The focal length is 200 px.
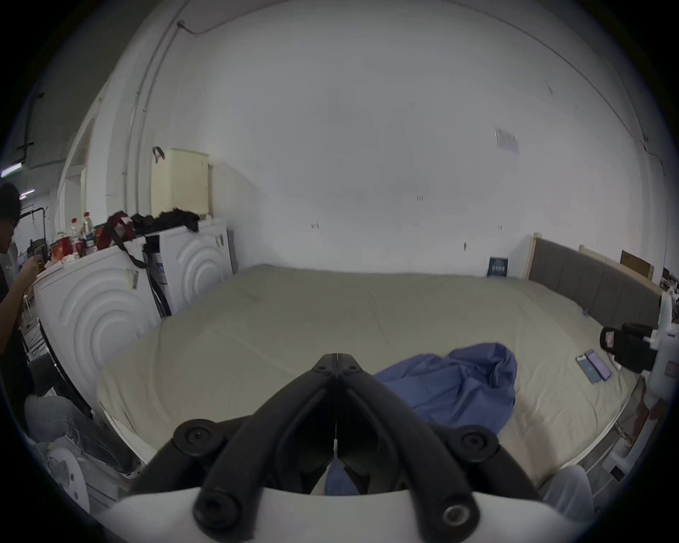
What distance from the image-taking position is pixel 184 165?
0.870 m

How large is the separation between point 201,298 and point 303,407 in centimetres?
93.9

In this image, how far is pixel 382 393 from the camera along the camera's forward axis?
7.1cm

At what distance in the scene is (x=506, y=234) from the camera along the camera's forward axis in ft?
3.449

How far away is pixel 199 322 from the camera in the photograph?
1.951ft

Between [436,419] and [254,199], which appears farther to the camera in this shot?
[254,199]

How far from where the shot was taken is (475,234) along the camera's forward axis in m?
1.090

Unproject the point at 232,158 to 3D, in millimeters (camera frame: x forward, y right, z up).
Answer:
(1128, -756, 799)

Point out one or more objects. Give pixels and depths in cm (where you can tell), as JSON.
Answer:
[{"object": "person", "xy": [10, 311]}, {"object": "shirt", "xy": [467, 385], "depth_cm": 34.6}]

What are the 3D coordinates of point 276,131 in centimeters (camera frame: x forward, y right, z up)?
(104.3, -41.2, 91.0)

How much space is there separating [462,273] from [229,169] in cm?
175.9

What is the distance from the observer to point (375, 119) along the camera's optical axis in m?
0.959

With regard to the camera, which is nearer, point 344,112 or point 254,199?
point 344,112

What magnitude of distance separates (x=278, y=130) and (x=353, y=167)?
56.0cm

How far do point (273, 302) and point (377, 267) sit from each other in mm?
699

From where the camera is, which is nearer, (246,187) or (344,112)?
(344,112)

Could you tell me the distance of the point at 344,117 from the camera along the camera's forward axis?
977 mm

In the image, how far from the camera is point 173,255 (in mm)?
730
